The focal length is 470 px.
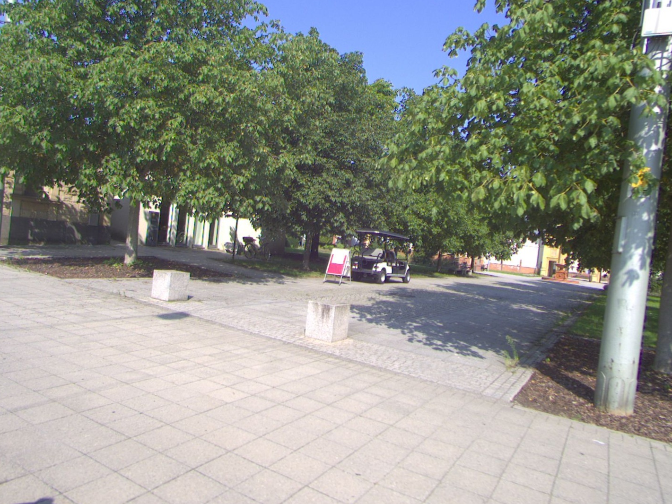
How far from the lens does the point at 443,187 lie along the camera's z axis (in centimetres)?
656

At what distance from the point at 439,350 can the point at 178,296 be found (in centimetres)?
468

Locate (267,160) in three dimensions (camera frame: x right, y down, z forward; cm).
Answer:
(-158, -206, 1091)

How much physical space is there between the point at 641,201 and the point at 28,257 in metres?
14.7

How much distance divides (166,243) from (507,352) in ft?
64.1

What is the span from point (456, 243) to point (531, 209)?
2567 centimetres

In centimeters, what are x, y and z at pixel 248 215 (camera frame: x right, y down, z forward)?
(-206, -82, 1109)

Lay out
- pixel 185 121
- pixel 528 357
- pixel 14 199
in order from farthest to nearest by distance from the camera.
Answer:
pixel 14 199
pixel 185 121
pixel 528 357

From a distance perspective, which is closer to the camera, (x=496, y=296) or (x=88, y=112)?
(x=88, y=112)

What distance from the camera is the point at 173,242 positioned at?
71.7 ft

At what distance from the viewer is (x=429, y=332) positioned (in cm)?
821

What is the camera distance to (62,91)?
8832 mm

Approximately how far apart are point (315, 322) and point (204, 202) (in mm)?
4626

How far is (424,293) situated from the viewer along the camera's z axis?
15328 millimetres

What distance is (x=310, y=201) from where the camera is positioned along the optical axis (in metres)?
16.1

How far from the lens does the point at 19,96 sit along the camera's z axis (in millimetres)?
9409

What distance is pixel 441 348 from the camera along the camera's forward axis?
7039 millimetres

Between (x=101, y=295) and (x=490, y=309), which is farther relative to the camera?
(x=490, y=309)

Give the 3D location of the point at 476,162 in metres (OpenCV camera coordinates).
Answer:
(1.89, -1.15, 6.24)

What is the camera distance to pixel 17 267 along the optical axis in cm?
1138

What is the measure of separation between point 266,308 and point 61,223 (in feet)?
37.9

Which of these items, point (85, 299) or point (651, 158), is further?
point (85, 299)

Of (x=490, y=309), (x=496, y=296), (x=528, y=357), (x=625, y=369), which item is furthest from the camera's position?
(x=496, y=296)
